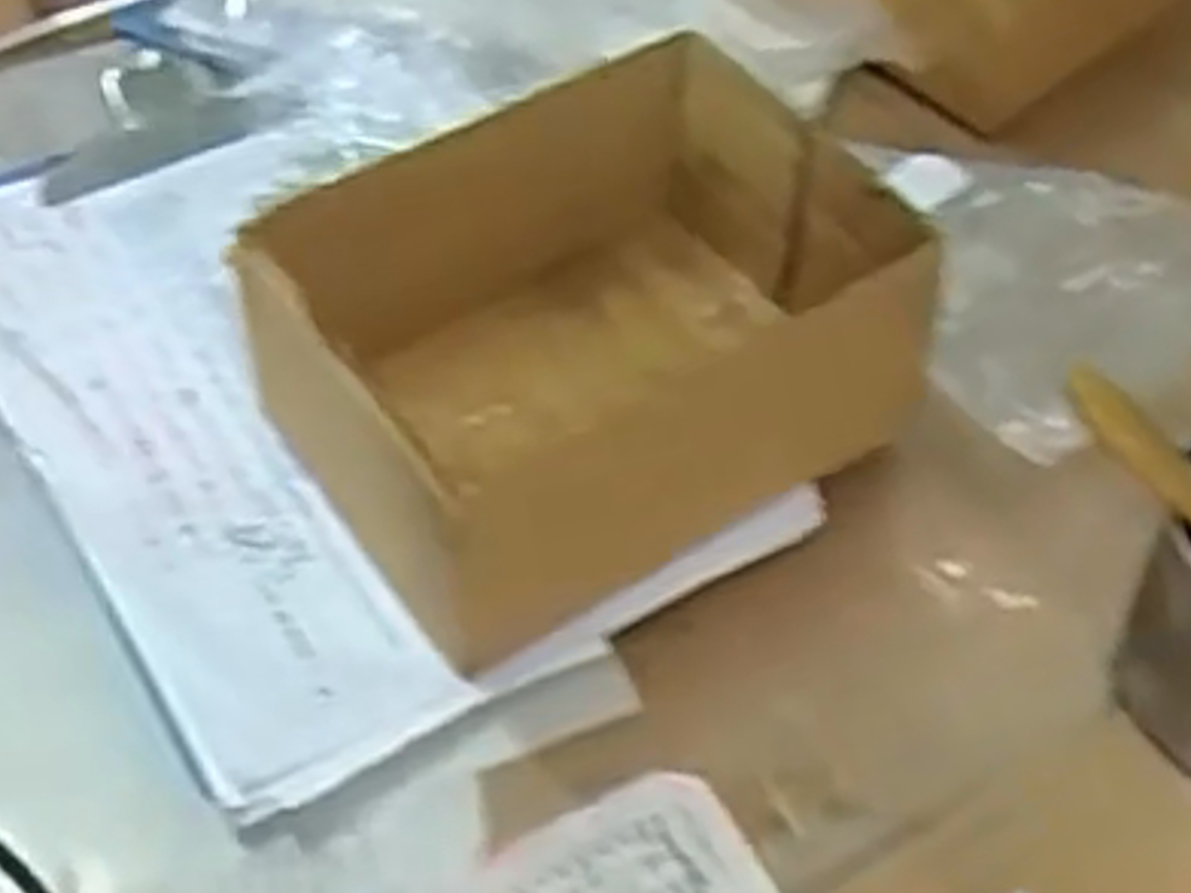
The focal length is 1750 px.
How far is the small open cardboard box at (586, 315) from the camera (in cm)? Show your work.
Edge pixels: (311, 477), (866, 167)
Real span ≈ 22.0 cm
Apparent span = sqrt((866 - 311)^2 + (477 - 167)^2) = 636 px
Distance from the camera = focal length * real span / apparent span = 1750 * 22.0 / 636 = 60.5 cm
